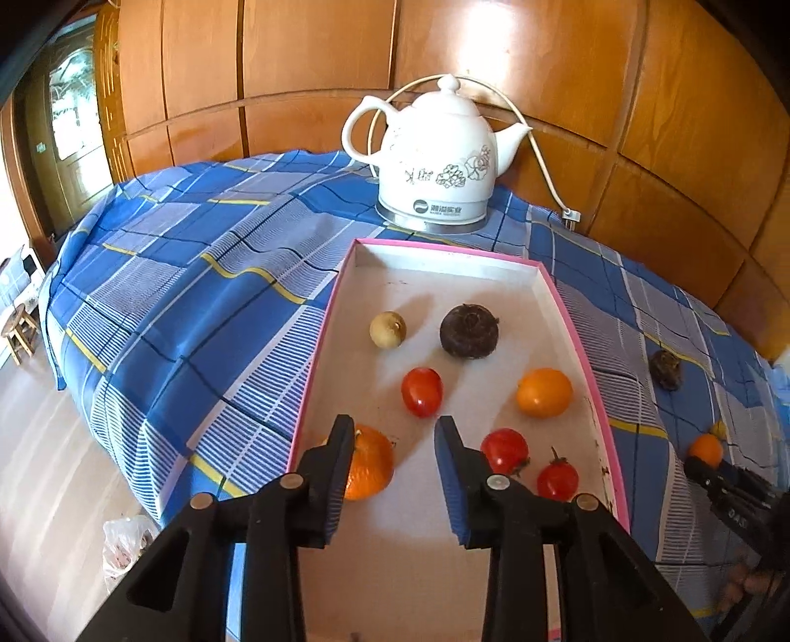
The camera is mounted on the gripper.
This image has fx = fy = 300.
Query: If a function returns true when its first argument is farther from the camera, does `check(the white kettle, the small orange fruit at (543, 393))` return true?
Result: Yes
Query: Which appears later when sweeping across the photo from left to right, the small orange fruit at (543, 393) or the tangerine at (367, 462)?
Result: The small orange fruit
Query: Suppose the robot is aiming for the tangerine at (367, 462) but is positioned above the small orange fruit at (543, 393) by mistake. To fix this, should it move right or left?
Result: Left
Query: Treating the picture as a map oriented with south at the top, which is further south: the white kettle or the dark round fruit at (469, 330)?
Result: The white kettle
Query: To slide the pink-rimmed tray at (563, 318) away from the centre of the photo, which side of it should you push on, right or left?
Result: Left
